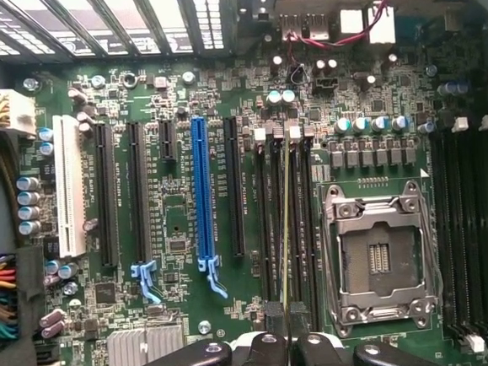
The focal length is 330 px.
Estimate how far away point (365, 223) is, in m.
0.222
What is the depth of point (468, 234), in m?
0.232
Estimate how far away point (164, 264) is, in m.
0.217
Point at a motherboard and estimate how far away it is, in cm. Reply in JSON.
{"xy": [208, 193], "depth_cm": 21.5}
